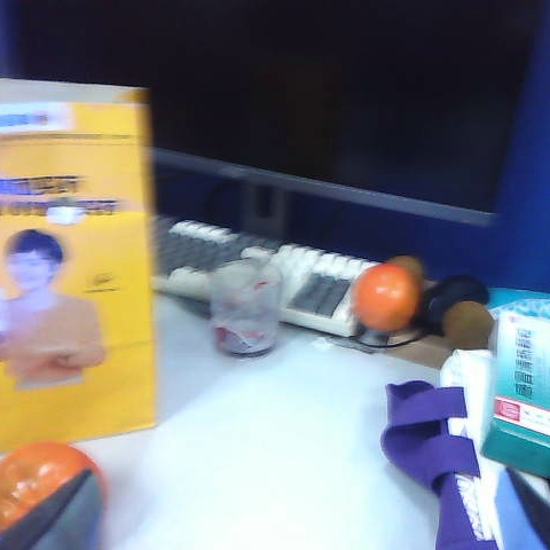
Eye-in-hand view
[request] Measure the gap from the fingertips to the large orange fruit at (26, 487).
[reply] 30.3cm
